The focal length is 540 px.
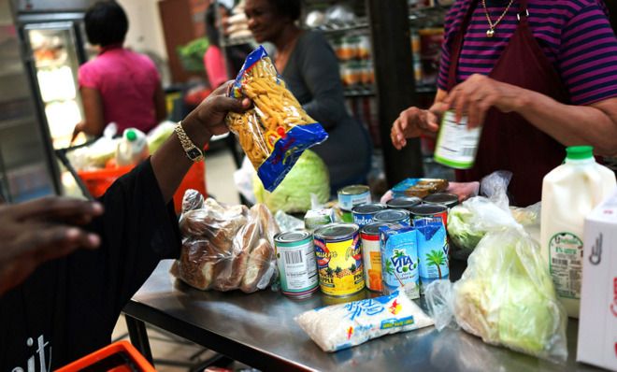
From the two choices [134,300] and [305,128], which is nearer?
[305,128]

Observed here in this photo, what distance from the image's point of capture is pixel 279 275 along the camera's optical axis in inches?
55.0

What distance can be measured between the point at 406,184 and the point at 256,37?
142 centimetres

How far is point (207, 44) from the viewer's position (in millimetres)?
8086

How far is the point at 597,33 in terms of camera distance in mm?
1417

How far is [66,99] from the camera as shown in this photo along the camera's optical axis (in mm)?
5820

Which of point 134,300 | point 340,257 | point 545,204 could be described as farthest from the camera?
point 134,300

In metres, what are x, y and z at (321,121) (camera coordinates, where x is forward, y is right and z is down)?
(2.54, 0.06, -0.30)

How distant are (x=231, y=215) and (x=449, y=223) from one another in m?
0.59

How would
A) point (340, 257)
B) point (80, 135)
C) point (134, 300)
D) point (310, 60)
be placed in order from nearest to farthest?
point (340, 257), point (134, 300), point (310, 60), point (80, 135)

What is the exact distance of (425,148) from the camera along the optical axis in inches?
139

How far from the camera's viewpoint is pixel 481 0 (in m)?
1.67

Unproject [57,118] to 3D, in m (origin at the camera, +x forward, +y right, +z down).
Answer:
(5.84, -2.70, -0.73)

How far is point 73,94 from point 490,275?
5689mm

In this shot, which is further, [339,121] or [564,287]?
[339,121]

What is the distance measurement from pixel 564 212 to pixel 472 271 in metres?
0.21

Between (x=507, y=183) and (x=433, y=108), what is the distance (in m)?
0.28

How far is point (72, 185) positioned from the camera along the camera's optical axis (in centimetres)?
575

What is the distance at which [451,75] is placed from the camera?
1.76 meters

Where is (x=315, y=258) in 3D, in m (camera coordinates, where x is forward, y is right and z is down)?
(1.30, 0.02, 0.17)

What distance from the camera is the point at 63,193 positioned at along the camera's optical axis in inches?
219

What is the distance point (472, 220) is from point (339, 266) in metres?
0.34
